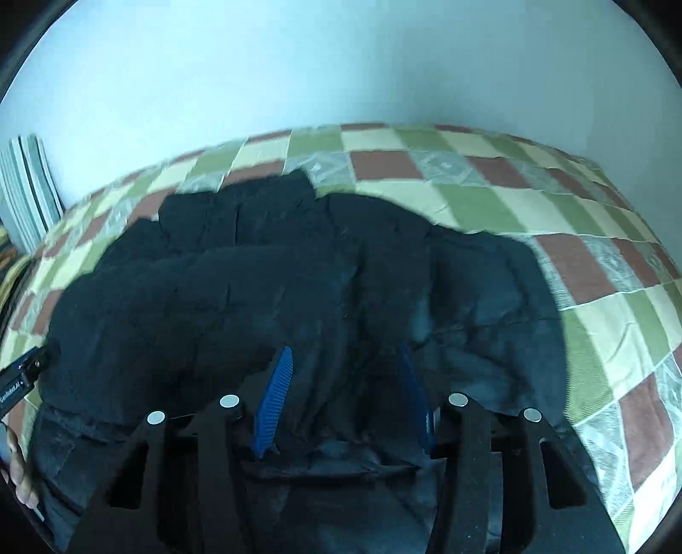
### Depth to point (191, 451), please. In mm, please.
55 millimetres from the camera.

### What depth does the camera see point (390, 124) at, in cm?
Roughly 49.7 centimetres.

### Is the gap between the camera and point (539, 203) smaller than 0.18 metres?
no

